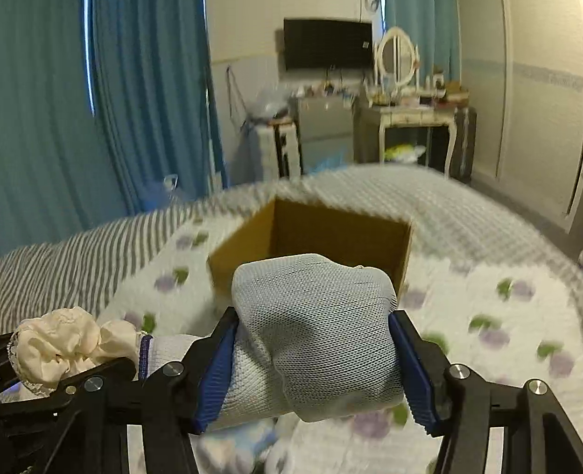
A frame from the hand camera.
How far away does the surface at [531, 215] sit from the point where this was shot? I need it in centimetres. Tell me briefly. Somewhere near 168cm.
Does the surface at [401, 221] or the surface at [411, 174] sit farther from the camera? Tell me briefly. The surface at [411, 174] lies farther out.
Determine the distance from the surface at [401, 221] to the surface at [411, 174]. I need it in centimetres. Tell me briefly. About 43cm, straight-line.
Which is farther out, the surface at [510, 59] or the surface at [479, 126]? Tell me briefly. The surface at [479, 126] is deeper.
